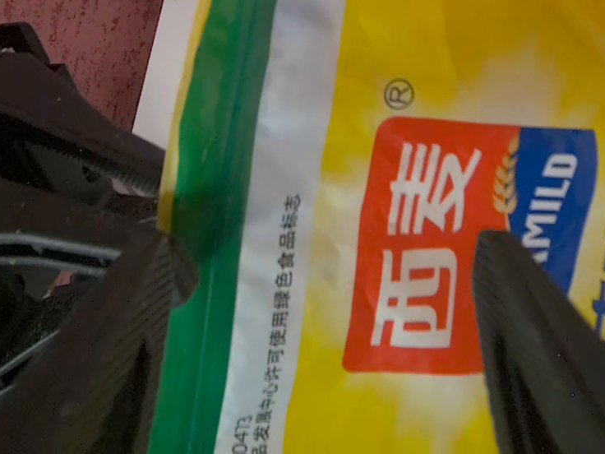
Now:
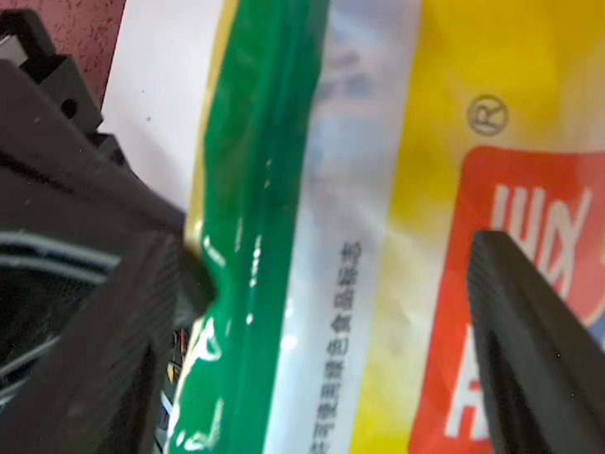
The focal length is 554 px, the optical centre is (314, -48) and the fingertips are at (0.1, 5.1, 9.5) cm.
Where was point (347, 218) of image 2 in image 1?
[286, 173]
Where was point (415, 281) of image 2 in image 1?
[342, 220]
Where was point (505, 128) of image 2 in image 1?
[411, 103]
